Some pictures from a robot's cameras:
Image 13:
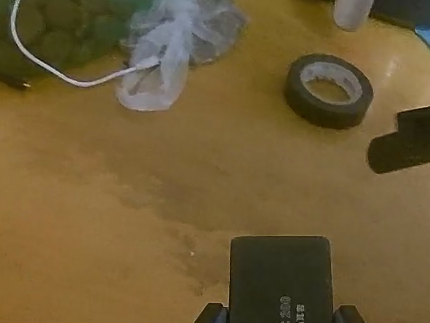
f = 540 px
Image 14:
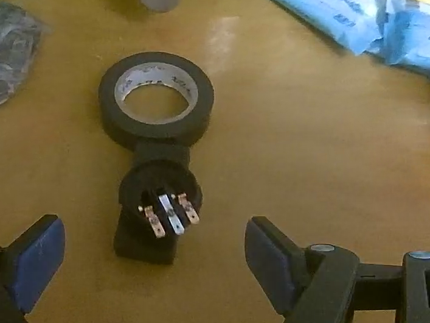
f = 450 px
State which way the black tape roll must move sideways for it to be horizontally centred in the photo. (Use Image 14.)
right
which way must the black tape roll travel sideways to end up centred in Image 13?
left
